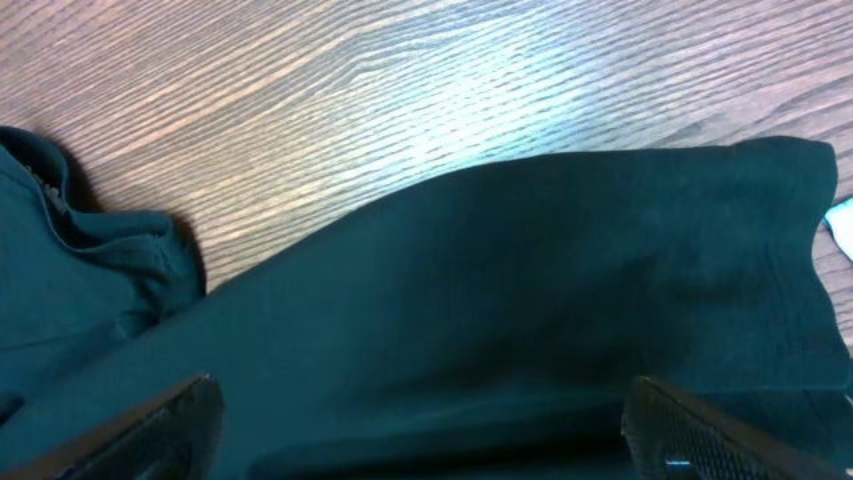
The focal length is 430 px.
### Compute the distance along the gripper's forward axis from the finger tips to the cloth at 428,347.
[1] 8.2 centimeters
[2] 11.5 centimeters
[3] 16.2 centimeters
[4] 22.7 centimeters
2

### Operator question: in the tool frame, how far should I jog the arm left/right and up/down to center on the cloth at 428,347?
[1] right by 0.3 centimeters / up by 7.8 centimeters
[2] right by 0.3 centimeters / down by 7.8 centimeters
2

